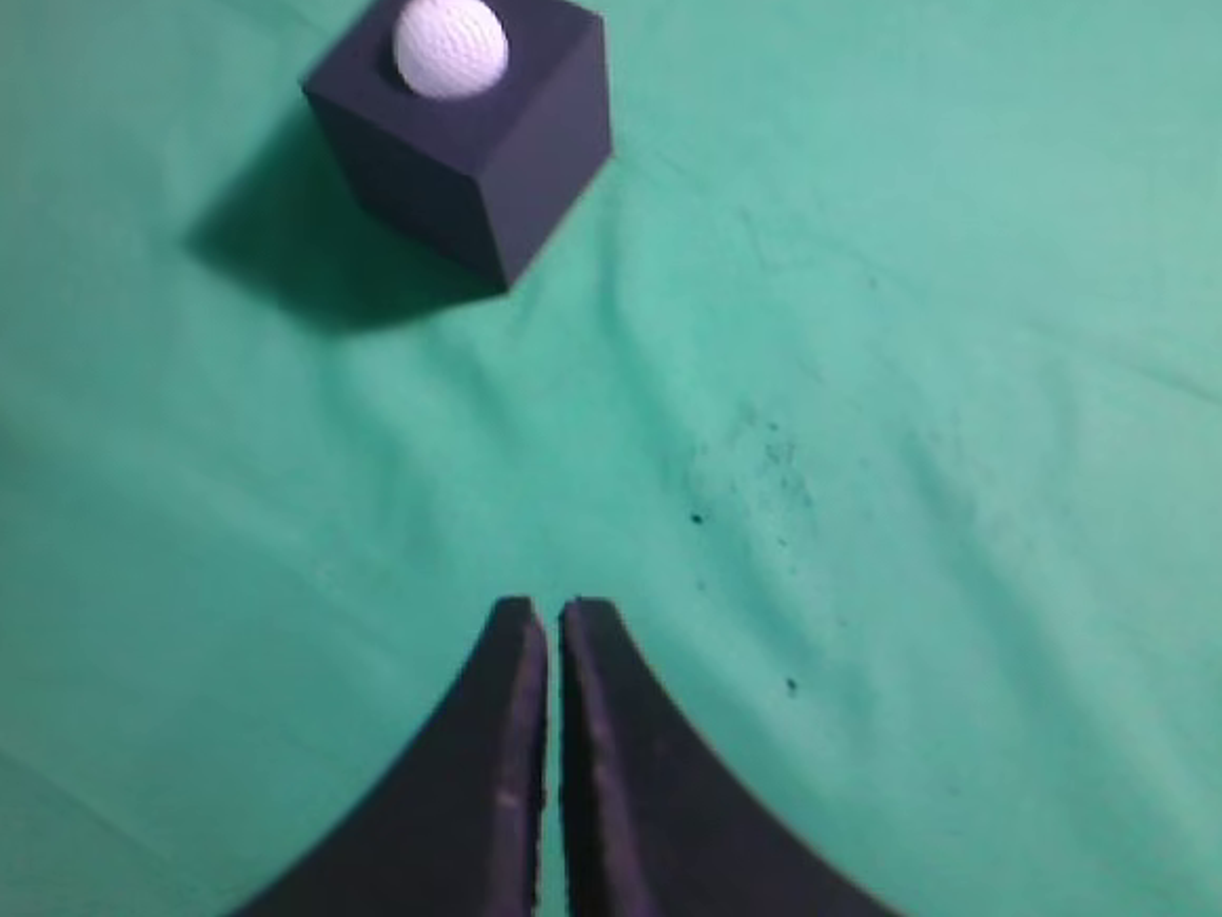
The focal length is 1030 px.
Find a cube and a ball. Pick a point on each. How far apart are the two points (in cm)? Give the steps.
Cube: pixel (487, 140), depth ≈ 36.0 cm
Ball: pixel (447, 41), depth ≈ 36.1 cm
Difference across the image ≈ 3.7 cm
Depth difference = 36.1 - 36.0 = 0.1 cm
Distance = √(difference across the image² + depth difference²) = √(3.7² + 0.1²) = 3.7 cm
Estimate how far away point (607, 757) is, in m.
0.082
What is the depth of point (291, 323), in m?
0.432
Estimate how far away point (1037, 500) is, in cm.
37.1
